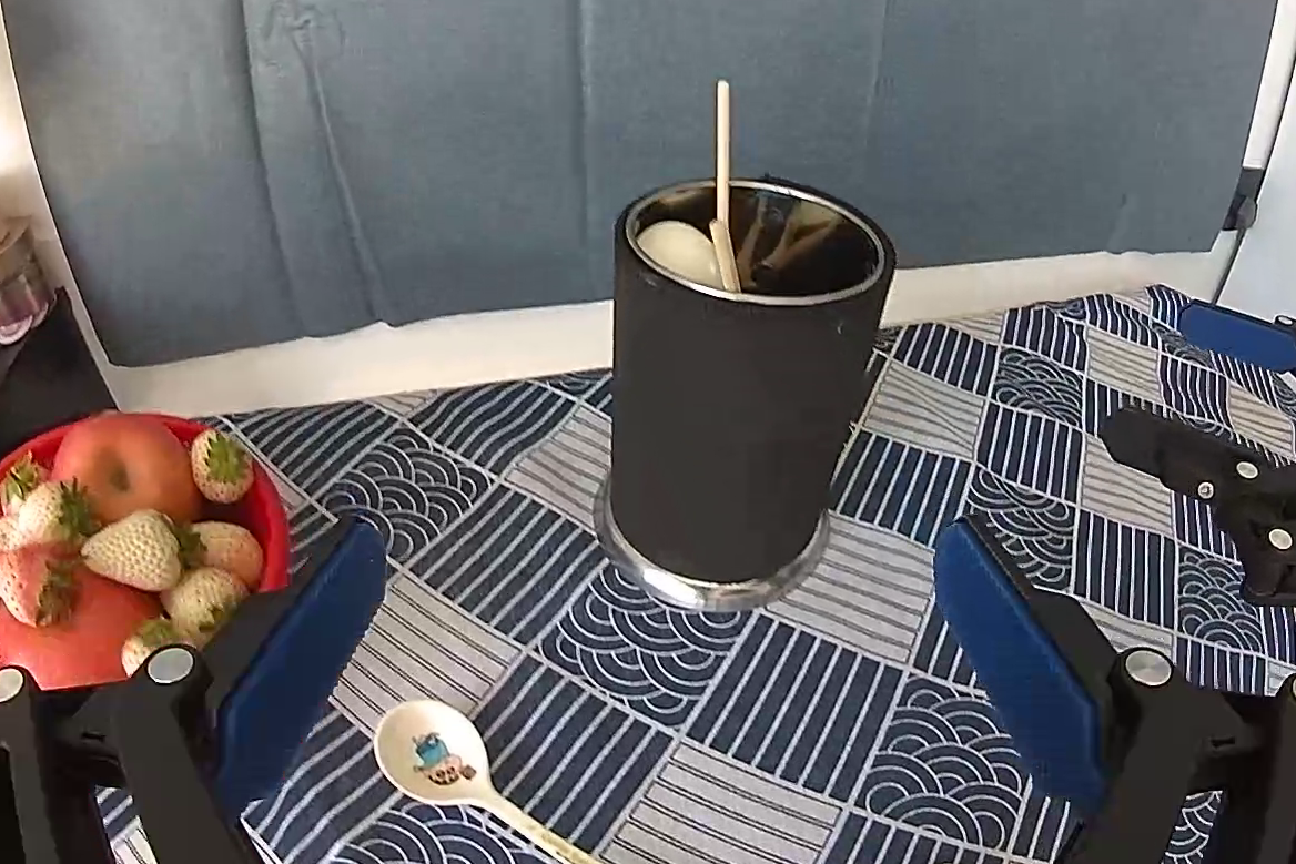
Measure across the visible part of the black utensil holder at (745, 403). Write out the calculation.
Real span ≈ 19.2 cm
Edges: (730, 607), (759, 182)
Span in pixels = √((759 - 730)² + (607 - 182)²) = 426 px
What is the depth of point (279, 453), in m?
0.35
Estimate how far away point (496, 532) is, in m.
0.33
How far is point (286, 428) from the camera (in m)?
0.36
